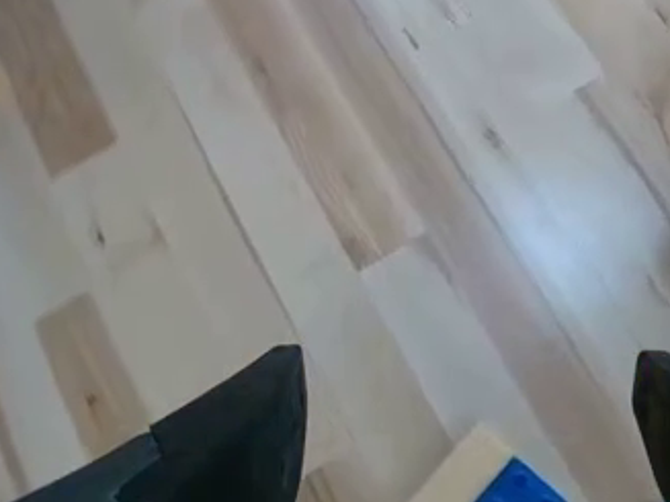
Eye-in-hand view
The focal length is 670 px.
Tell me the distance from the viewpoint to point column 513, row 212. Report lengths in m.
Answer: About 0.351 m from the camera.
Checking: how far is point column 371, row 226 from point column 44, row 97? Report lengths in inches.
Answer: Close to 9.0 in.
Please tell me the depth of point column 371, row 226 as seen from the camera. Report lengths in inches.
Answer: 14.5 in.
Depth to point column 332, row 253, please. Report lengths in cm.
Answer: 37.0 cm from the camera.
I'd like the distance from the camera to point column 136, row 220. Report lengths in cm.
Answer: Roughly 40.2 cm from the viewpoint.
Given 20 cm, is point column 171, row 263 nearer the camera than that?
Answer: No.
